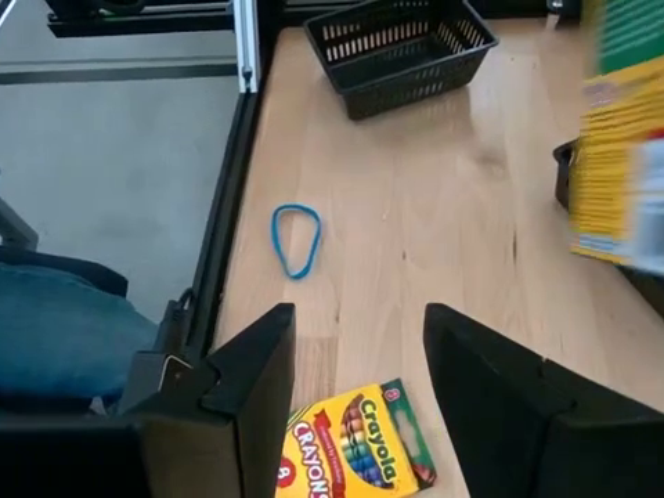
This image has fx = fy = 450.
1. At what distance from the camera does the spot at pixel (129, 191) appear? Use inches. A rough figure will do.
roughly 57 in
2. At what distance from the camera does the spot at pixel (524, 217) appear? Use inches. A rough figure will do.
roughly 15 in
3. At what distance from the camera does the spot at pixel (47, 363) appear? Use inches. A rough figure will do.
roughly 24 in
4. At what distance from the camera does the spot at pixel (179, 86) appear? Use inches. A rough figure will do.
roughly 66 in
